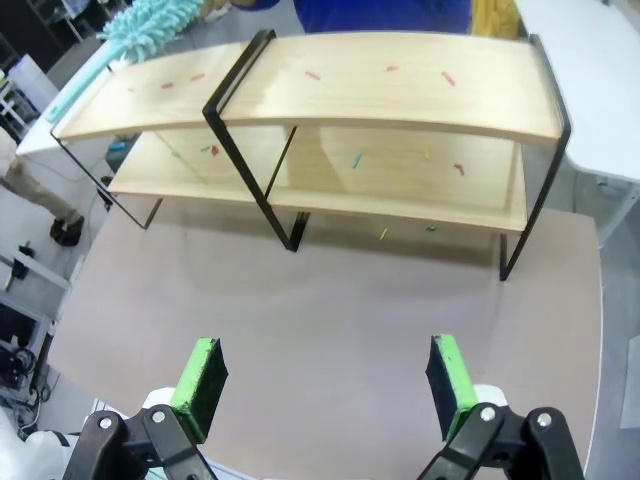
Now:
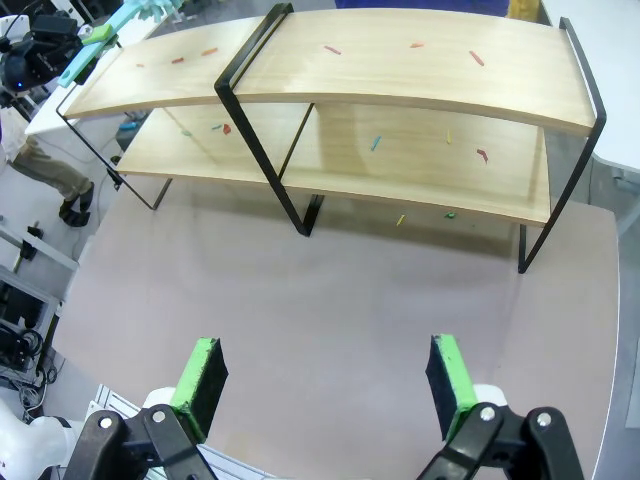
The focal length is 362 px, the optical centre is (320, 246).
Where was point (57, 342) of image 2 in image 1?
[51, 357]
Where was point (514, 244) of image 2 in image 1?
[495, 253]
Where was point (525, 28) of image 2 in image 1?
[495, 46]
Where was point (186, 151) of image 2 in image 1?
[176, 172]
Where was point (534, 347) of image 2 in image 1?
[517, 351]
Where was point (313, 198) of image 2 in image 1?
[299, 215]
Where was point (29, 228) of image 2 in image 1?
[20, 247]
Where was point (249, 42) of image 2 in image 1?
[235, 68]
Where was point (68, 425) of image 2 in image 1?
[65, 441]
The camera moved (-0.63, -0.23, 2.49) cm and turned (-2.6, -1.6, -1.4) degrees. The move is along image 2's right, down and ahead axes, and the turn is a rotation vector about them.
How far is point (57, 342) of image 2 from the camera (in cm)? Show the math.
Same point in image 1: (51, 357)
Lens distortion: too large to triangulate
Depth ≈ 72.4 cm
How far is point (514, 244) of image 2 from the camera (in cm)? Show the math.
Same point in image 1: (495, 253)
Lens distortion: too large to triangulate
Depth ≈ 57.2 cm
